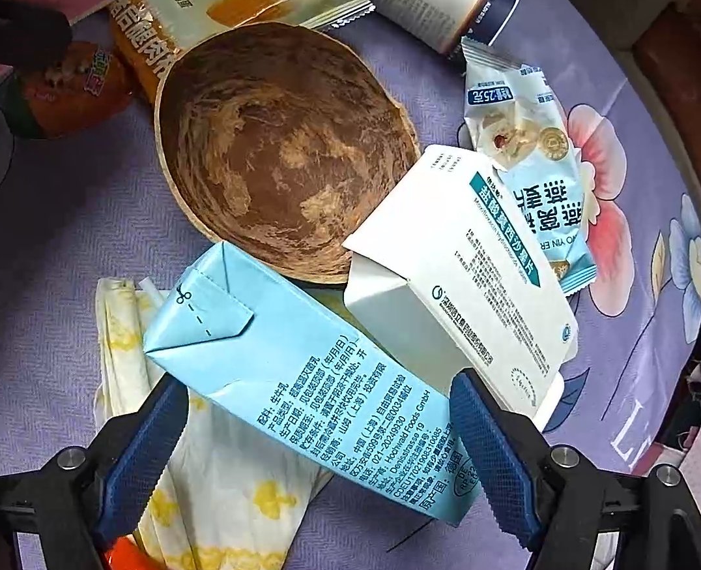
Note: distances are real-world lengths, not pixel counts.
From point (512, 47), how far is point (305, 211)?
186mm

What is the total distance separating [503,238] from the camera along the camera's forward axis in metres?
0.142

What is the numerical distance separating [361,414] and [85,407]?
0.110 m

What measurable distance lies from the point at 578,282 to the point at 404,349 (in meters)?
0.121

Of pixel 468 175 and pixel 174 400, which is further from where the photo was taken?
pixel 468 175

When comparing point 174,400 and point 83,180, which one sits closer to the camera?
point 174,400

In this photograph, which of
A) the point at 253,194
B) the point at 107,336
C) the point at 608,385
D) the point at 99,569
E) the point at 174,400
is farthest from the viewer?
the point at 608,385

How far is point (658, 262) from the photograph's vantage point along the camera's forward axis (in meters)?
0.245

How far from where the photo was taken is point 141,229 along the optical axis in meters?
0.142

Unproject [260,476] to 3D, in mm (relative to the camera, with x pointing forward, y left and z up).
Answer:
(140, 33, -75)

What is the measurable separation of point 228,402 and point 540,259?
13.4cm

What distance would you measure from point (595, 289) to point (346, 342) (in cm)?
18.5

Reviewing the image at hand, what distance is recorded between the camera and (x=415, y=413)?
0.114m

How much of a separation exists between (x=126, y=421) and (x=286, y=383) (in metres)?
0.043

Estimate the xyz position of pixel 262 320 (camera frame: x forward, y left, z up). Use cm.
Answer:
(10.4, 2.3, -0.9)

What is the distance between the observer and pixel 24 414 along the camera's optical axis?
0.118 m

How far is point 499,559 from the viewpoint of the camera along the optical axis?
18.1cm

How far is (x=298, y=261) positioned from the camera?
0.477 ft

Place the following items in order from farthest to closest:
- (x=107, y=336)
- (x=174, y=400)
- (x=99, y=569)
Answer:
(x=107, y=336), (x=174, y=400), (x=99, y=569)

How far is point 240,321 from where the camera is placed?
0.102 metres

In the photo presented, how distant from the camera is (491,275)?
139 millimetres

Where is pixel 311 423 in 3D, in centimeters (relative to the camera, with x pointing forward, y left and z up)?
(10.4, 1.0, -3.8)

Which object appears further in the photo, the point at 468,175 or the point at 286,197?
the point at 286,197
